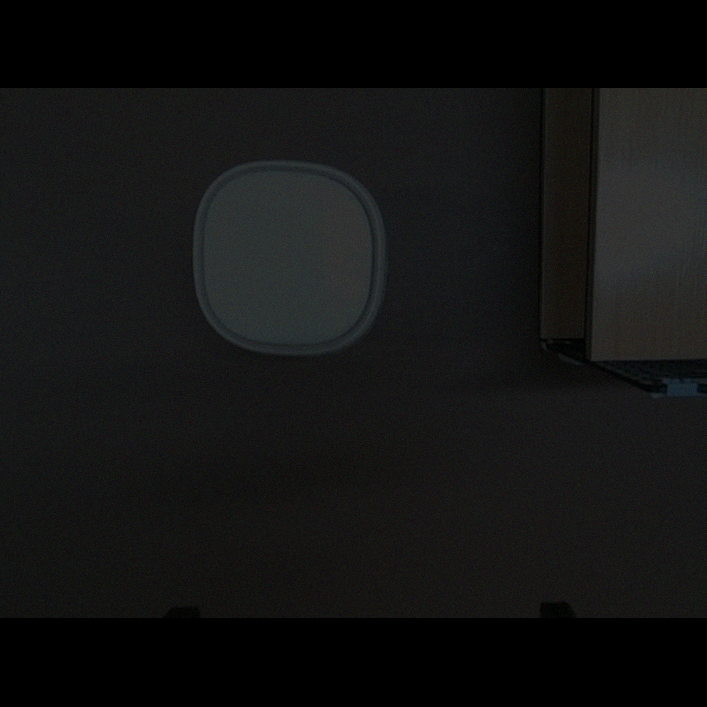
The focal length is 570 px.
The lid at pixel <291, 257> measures 131 mm across.
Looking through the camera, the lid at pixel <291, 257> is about 386 mm away.
